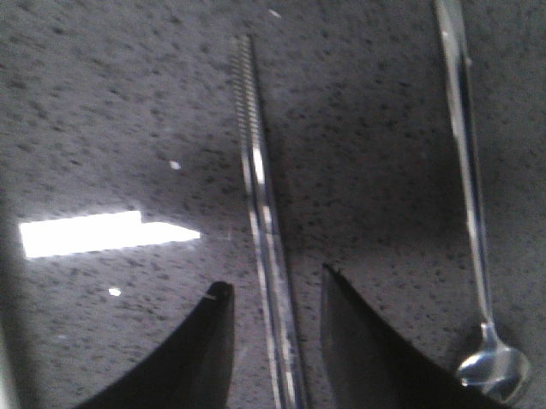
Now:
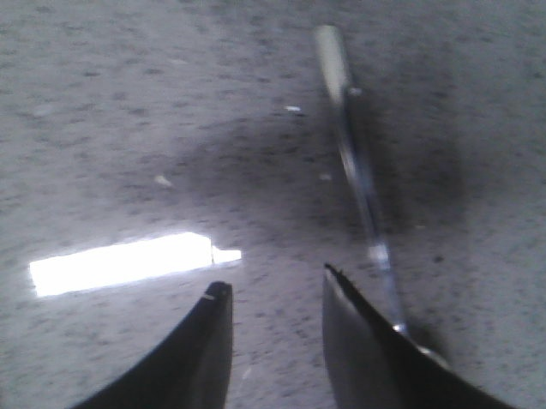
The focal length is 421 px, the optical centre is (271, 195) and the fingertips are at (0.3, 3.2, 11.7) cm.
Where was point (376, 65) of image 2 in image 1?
[495, 35]
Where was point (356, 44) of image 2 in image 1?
[475, 8]
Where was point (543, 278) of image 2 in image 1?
out of view
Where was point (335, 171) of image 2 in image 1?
[437, 150]
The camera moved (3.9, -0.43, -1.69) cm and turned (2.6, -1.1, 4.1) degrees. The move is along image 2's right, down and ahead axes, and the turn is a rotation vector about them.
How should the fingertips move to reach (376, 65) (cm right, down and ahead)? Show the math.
Match in image 1: (495, 35)
Lens distortion: small
Without the rotation = (495, 35) rotated by (-2.6, 1.1, -4.1) degrees = (490, 39)
Parallax in x = 490 − 376 = 114 px
Pixels from centre = 490 − 271 = 219 px
Depth = (focal length × move right − pixels from centre × move ahead) / parallax = (421 × 3.9 − 219 × (-1.69)) / 114 = (1641.9 − (-370.11)) / 114 = 2012.01 / 114 = 17.6 cm
Right of the camera = (x − centre x) × depth / focal length = (376 − 271) × 17.6 / 421 = 4.4 cm
Down from the camera = (y − centre y) × depth / focal length = (65 − 195) × 17.6 / 421 = -5.4 cm
From the fingertips = (right, down, depth) − fingertips = (4.4, -5.4, 17.6) − (0.3, 3.2, 11.7) = (4.1, -8.6, 5.9) cm
Between the fingers? no
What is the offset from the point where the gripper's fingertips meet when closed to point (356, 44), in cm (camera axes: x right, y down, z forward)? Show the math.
Match in image 1: (475, 8)
Lens distortion: small
Without the rotation = (475, 8) rotated by (-2.6, 1.1, -4.1) degrees = (468, 15)
Parallax in x = 468 − 356 = 112 px
Pixels from centre = 468 − 271 = 197 px
Depth = (focal length × move right − pixels from centre × move ahead) / parallax = (421 × 3.9 − 197 × (-1.69)) / 112 = (1641.9 − (-332.93)) / 112 = 1974.83 / 112 = 17.6 cm
Right of the camera = (x − centre x) × depth / focal length = (356 − 271) × 17.6 / 421 = 3.6 cm
Down from the camera = (y − centre y) × depth / focal length = (44 − 195) × 17.6 / 421 = -6.3 cm
From the fingertips = (right, down, depth) − fingertips = (3.6, -6.3, 17.6) − (0.3, 3.2, 11.7) = (3.3, -9.5, 5.9) cm
Between the fingers? no
